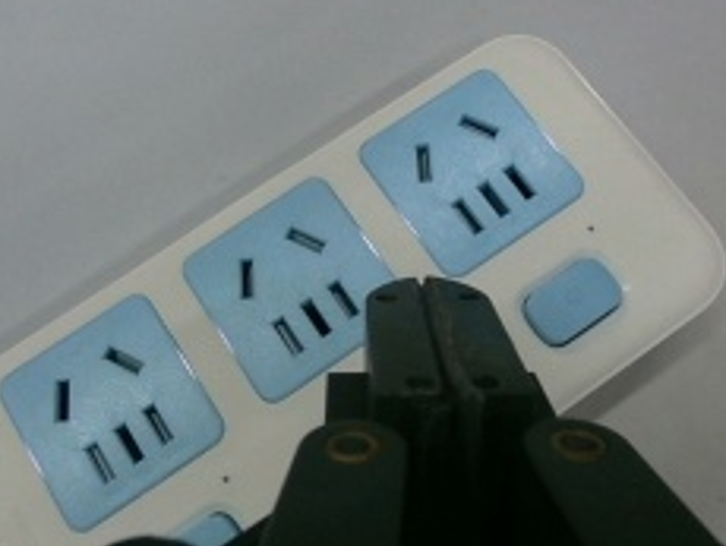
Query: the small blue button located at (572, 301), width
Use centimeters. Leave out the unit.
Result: 1.2
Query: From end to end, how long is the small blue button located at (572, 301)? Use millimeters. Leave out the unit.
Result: 18
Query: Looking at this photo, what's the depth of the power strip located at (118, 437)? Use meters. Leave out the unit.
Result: 0.129
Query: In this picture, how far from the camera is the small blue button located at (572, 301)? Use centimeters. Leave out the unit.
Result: 13.0
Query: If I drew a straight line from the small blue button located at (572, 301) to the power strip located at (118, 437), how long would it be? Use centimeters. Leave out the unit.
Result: 9.0
